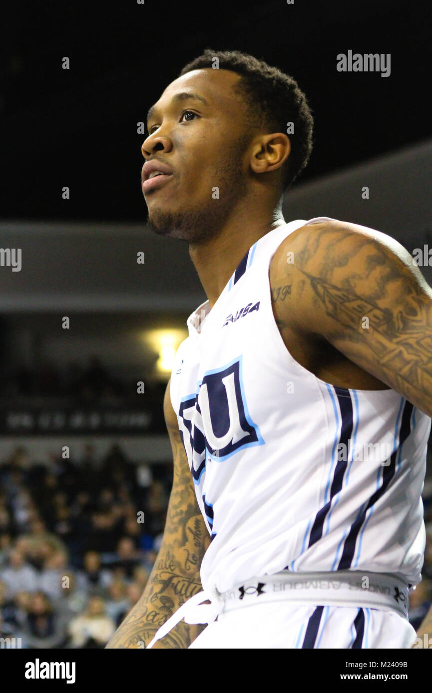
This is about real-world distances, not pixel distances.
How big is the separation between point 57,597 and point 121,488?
95.6 inches

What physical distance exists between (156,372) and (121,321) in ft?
2.88

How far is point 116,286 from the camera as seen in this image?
10789 millimetres

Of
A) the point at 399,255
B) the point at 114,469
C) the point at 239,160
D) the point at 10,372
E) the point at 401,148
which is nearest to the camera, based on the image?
the point at 399,255

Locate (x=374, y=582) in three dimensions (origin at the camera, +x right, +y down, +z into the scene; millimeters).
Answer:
(262, 389, 1351)

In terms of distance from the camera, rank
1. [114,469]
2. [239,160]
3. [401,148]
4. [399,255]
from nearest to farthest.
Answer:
1. [399,255]
2. [239,160]
3. [401,148]
4. [114,469]

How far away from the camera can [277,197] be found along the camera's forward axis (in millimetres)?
1816

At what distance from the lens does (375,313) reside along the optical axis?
126 cm

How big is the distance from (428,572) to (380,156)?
169 inches

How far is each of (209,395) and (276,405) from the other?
0.17 meters

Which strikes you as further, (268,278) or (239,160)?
(239,160)

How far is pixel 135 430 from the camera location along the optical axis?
1026 cm

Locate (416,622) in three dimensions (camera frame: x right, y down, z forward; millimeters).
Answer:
(1389, 1914, 5683)

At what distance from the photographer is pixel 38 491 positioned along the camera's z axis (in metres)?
8.81

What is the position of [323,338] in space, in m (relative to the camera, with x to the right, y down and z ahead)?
(0.18, -0.01, 1.38)

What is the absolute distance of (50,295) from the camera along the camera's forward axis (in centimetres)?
1066

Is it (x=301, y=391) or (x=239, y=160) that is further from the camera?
(x=239, y=160)

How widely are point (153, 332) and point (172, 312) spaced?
843 millimetres

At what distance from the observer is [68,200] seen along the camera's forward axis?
32.7 ft

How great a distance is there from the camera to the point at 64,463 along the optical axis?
965 centimetres

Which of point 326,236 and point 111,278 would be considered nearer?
point 326,236

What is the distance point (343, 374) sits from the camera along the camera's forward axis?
1.38m

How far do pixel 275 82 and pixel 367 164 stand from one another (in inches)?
276
